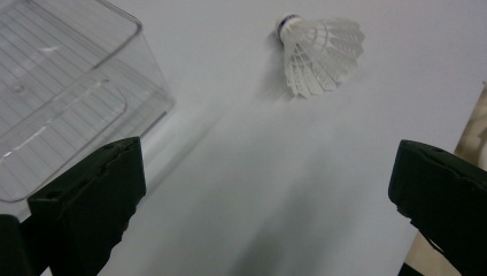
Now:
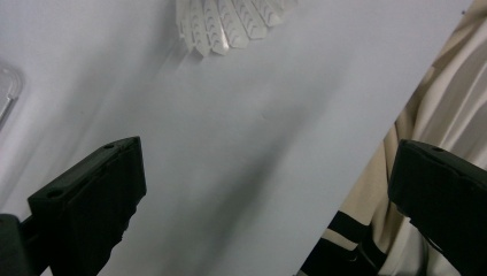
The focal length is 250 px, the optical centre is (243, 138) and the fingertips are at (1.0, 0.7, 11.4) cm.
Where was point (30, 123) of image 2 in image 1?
[168, 129]
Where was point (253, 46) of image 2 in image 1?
[326, 94]
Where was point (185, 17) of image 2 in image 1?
[286, 67]
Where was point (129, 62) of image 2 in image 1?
[242, 97]
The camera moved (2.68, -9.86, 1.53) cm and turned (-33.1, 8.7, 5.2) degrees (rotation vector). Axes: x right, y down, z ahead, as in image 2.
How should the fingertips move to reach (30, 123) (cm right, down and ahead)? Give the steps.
In image 1: (168, 129)
Lens distortion: small
Corrected for the turn = (168, 129) rotated by (33.1, -8.7, -5.2) degrees = (92, -33)
Parallax in y = -33 − 123 = -156 px
Pixels from centre = -33 − 138 = -171 px
Depth = (focal length × move down − pixels from centre × move ahead) ÷ parallax = (250 × (-9.86) − (-171) × 1.53) ÷ (-156) = (-2465 − (-261.63)) ÷ (-156) = -2203.37 ÷ (-156) = 14.1 cm
Right of the camera ≈ -12.2 cm
Down from the camera ≈ -0.8 cm
From the fingertips = (right, down, depth) − fingertips = (-12.2, -0.8, 14.1) − (1.0, 0.7, 11.4) = (-13.2, -1.5, 2.7) cm
Between the fingers? no
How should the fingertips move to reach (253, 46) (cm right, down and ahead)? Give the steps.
In image 1: (326, 94)
Lens distortion: small
Corrected for the turn = (326, 94) rotated by (33.1, -8.7, -5.2) degrees = (292, -98)
Parallax in y = -98 − 46 = -144 px
Pixels from centre = -98 − 138 = -236 px
Depth = (focal length × move down − pixels from centre × move ahead) ÷ parallax = (250 × (-9.86) − (-236) × 1.53) ÷ (-144) = (-2465 − (-361.08)) ÷ (-144) = -2103.92 ÷ (-144) = 14.6 cm
Right of the camera = (x − centre x) × depth ÷ focal length = (253 − 243) × 14.6 ÷ 250 = 0.6 cm
Down from the camera = (y − centre y) × depth ÷ focal length = (46 − 138) × 14.6 ÷ 250 = -5.4 cm
From the fingertips = (right, down, depth) − fingertips = (0.6, -5.4, 14.6) − (1.0, 0.7, 11.4) = (-0.4, -6.1, 3.2) cm
Between the fingers? no
